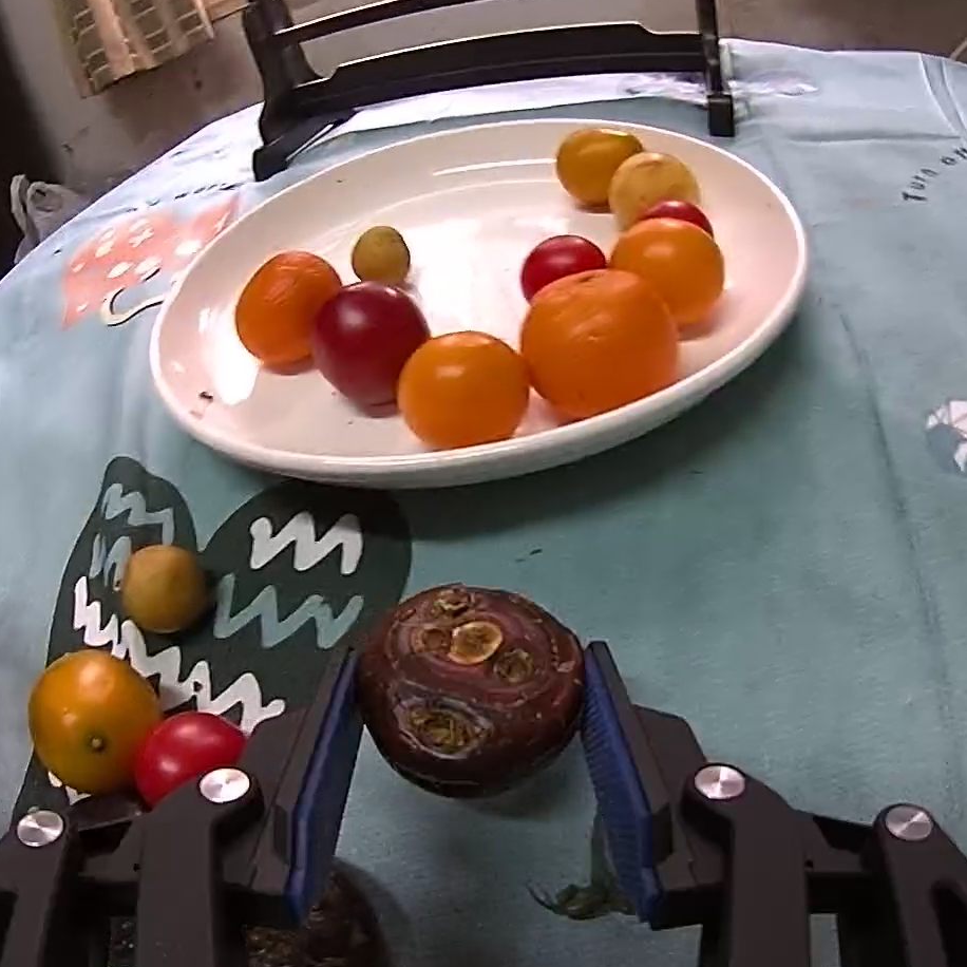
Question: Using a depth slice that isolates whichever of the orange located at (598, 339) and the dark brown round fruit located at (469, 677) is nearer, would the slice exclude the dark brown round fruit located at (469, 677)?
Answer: No.

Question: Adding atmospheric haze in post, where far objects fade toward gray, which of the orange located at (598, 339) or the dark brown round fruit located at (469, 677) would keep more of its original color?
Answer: The dark brown round fruit.

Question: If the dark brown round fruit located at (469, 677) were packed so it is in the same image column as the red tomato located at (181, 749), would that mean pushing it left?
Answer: Yes.

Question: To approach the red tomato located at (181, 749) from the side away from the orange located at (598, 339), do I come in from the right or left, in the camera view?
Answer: Left.

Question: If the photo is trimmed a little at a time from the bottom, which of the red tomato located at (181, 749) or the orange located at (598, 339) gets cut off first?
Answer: The red tomato.

